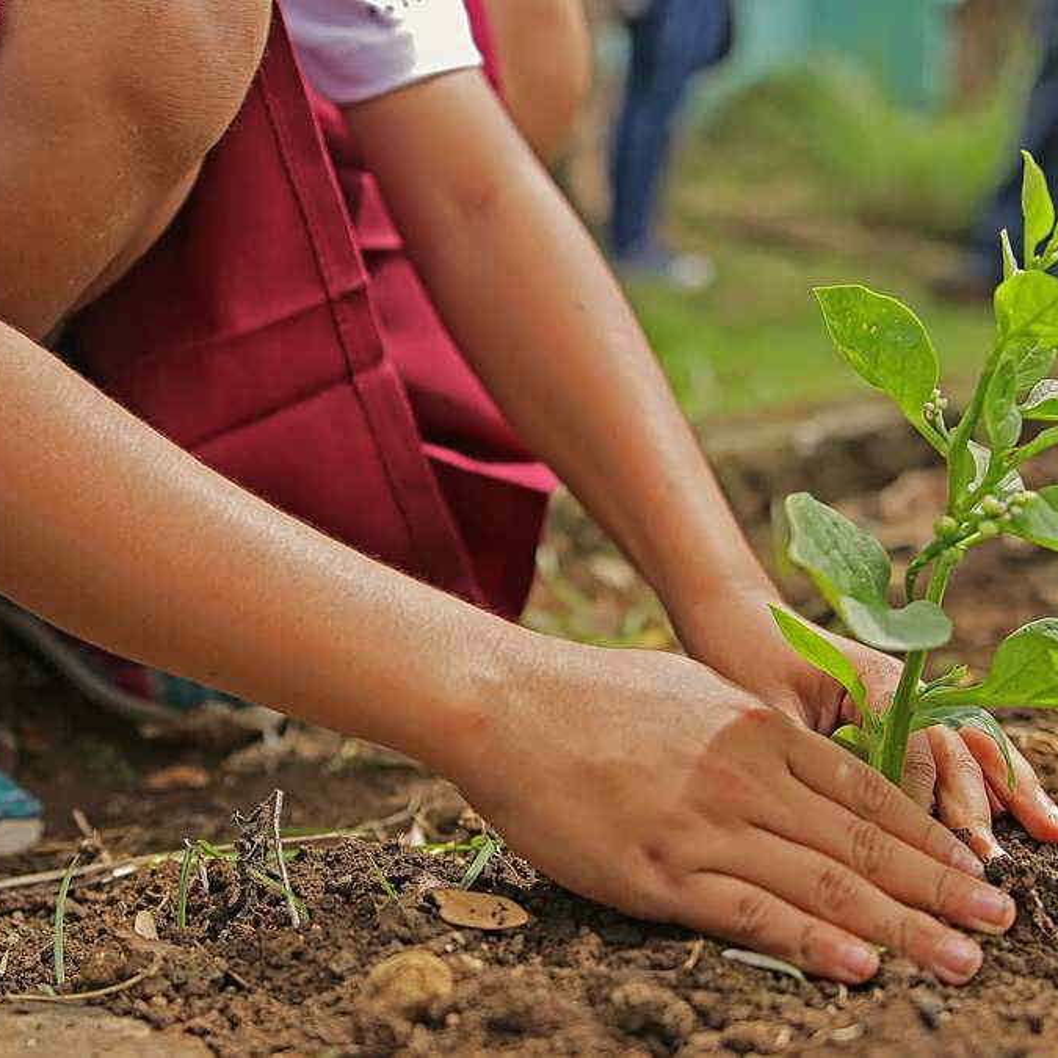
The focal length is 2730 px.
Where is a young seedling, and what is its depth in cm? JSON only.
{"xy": [1005, 508], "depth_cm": 74.3}
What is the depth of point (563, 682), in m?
0.764
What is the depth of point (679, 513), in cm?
92.3
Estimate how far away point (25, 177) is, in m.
0.869
